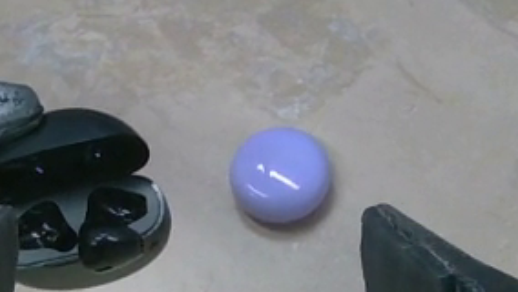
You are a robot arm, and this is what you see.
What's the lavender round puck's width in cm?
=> Approximately 4.8 centimeters
